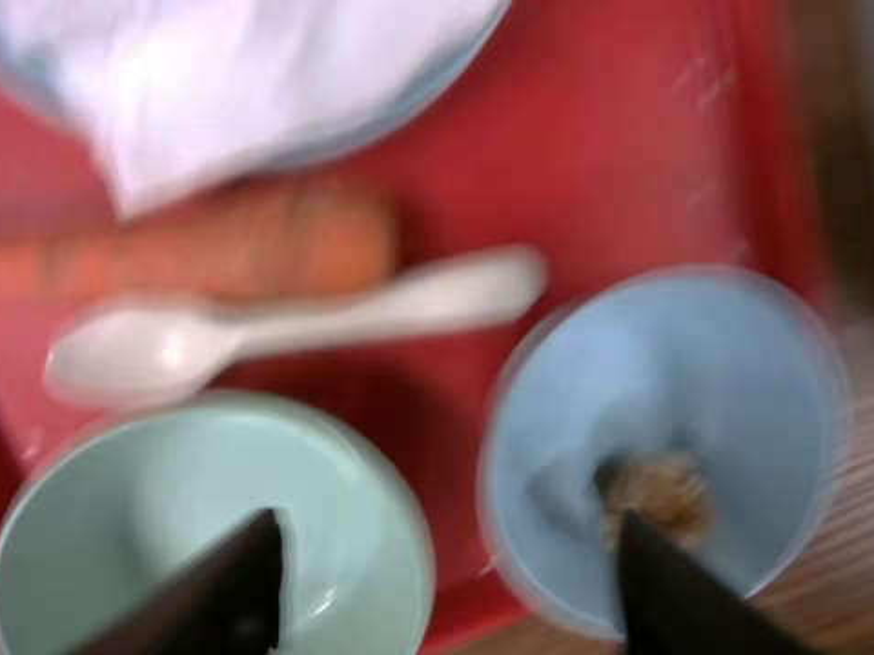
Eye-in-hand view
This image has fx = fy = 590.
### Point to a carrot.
x=181, y=257

